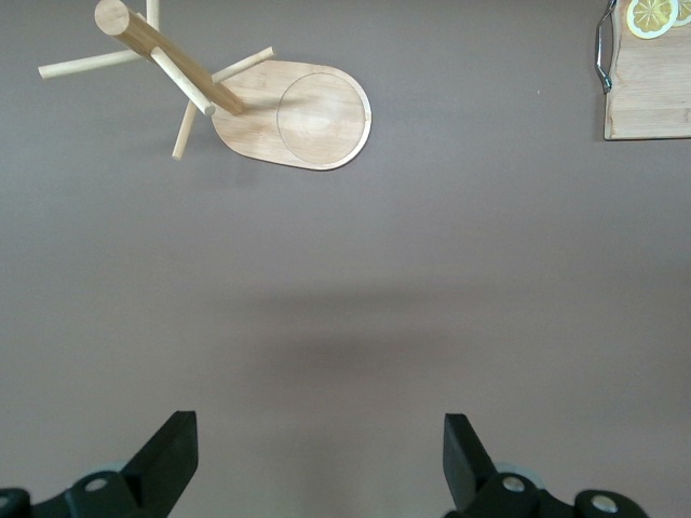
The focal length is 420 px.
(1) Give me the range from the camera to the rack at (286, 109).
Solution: 565 millimetres.
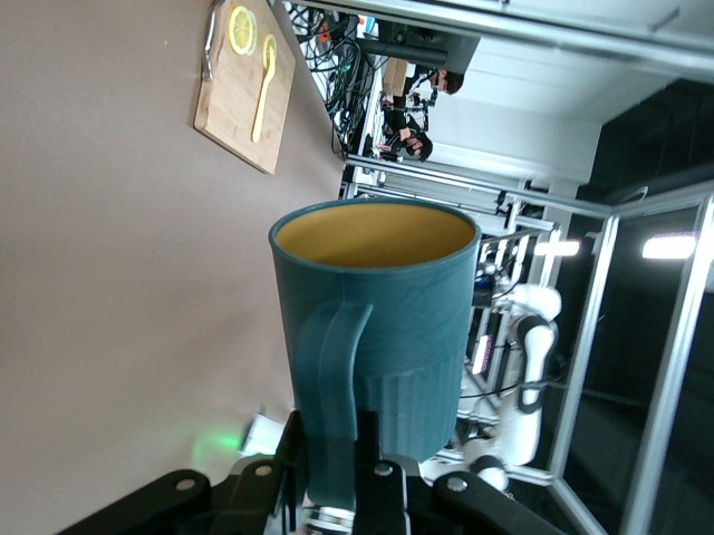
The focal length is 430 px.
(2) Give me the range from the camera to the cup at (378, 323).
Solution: 143 millimetres.
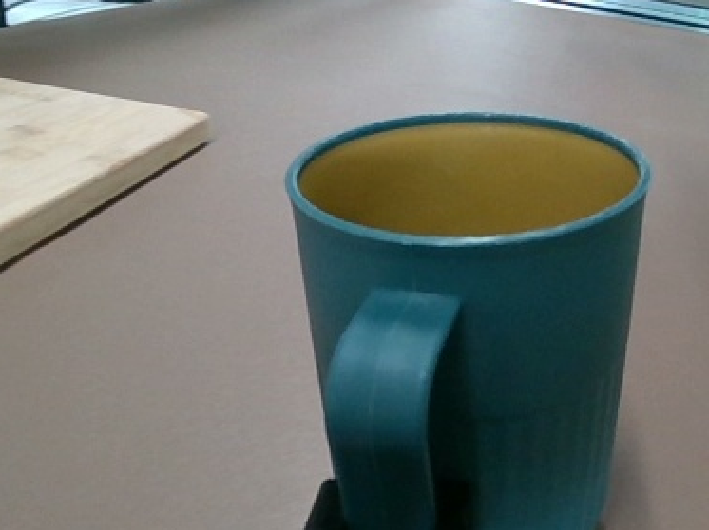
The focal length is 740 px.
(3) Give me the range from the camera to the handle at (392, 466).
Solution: 126 millimetres.
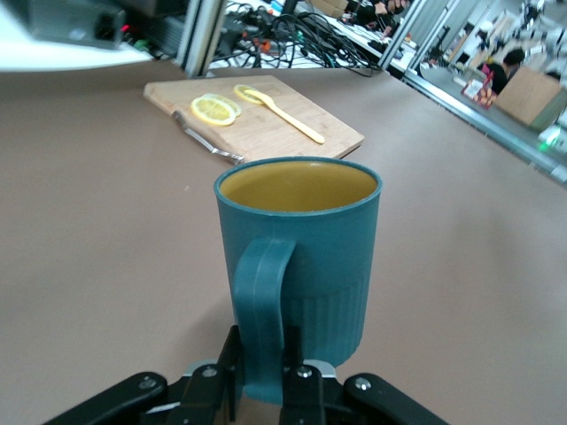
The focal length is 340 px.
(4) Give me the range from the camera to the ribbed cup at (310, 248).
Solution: 135 millimetres.
